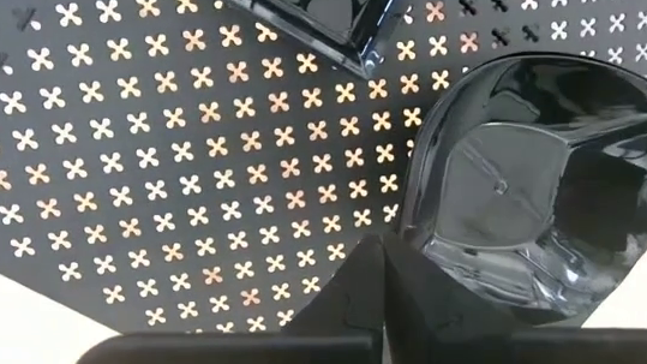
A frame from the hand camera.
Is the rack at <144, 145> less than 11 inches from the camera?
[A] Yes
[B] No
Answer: A
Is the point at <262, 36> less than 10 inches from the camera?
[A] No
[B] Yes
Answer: B
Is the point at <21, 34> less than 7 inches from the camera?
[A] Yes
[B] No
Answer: A
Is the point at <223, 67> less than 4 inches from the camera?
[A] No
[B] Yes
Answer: A
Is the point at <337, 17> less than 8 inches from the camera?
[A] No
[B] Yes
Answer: B
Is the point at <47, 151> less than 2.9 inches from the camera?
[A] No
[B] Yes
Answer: A
